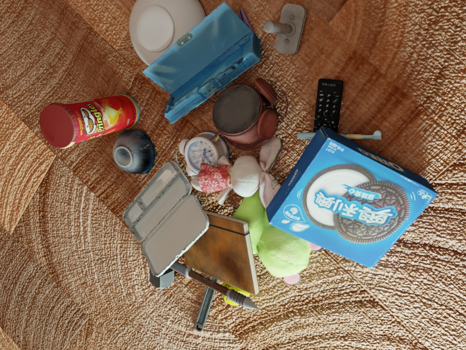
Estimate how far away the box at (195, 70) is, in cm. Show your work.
Edge pixels: (164, 115), (257, 36)
Physical size ≈ 23.4 cm
Apparent size = √((257 - 164)² + (115 - 36)²) = 122 px
Focal length ≈ 450 px
Distance = focal length · physical size / apparent size = 450 · 23.4 / 122 = 86.3 cm
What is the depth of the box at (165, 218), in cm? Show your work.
Edge pixels: (173, 161), (155, 276)
Physical size ≈ 25.7 cm
Apparent size = √((173 - 155)² + (276 - 161)²) = 116 px
Distance = focal length · physical size / apparent size = 450 · 25.7 / 116 = 99.7 cm
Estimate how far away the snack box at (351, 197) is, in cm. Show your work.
Edge pixels: (289, 173), (405, 231)
Physical size ≈ 23.5 cm
Apparent size = √((405 - 289)² + (231 - 173)²) = 130 px
Distance = focal length · physical size / apparent size = 450 · 23.5 / 130 = 81.3 cm
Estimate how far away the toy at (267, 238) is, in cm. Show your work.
Edge pixels: (240, 203), (304, 269)
Physical size ≈ 18.9 cm
Apparent size = √((304 - 240)² + (269 - 203)²) = 92 px
Distance = focal length · physical size / apparent size = 450 · 18.9 / 92 = 92.4 cm
